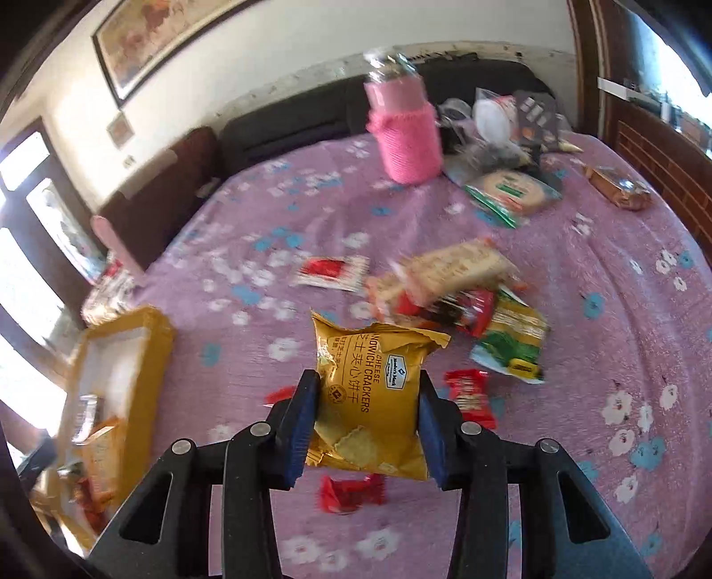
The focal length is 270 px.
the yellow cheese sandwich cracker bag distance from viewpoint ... 0.10 meters
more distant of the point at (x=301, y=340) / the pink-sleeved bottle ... the pink-sleeved bottle
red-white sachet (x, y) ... (x=332, y=272)
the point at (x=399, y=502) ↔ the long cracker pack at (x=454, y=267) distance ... 0.15 meters
